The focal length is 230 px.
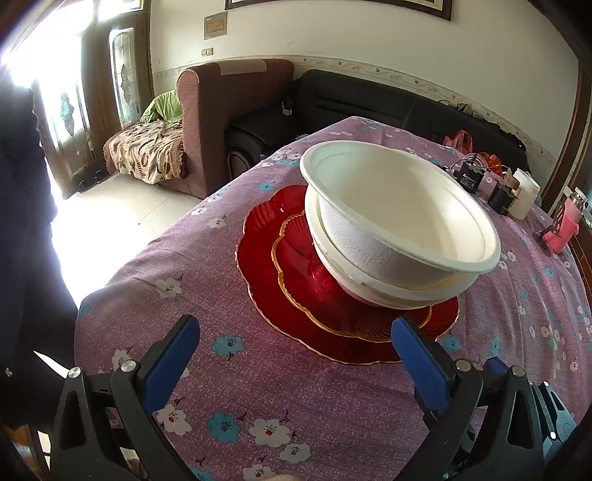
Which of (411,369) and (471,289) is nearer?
(411,369)

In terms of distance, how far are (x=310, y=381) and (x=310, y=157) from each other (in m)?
0.155

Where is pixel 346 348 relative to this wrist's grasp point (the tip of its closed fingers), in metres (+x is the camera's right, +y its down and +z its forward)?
(0.033, 0.030, 0.006)

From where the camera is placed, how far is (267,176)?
319mm

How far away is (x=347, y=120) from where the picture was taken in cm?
60.5

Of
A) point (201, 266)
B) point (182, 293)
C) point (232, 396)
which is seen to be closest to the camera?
point (232, 396)

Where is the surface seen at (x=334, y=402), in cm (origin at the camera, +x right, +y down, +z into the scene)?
(2.8, 11.2, 13.8)

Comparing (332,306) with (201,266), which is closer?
(332,306)

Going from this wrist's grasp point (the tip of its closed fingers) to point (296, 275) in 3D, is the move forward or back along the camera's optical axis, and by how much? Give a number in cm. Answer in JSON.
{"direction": "forward", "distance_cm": 5.9}

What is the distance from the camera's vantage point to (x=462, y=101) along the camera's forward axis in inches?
41.18

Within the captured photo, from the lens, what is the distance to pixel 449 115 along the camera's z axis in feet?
3.351

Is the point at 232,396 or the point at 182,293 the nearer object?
the point at 232,396

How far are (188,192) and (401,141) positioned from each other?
1453 millimetres

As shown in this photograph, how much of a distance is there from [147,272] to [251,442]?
179 millimetres

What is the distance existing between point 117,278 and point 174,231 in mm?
89

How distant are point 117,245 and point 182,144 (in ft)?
2.653

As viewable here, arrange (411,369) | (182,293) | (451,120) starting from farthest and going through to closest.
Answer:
(451,120), (182,293), (411,369)

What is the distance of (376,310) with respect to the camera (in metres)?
0.182

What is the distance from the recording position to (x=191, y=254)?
21.4 centimetres

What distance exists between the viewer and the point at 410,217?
0.187 m

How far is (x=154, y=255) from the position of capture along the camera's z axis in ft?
0.680

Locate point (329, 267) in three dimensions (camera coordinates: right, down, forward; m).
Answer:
(0.022, 0.012, 0.150)

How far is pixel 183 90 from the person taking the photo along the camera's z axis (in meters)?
0.903

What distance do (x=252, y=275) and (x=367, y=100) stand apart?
1560mm

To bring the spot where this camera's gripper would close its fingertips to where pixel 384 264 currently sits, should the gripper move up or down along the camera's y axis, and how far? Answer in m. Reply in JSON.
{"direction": "up", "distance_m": 0.027}

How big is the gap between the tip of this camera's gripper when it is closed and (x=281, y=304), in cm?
2.8

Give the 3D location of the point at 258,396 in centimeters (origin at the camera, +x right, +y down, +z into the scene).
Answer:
(-2.6, 10.4, 13.6)
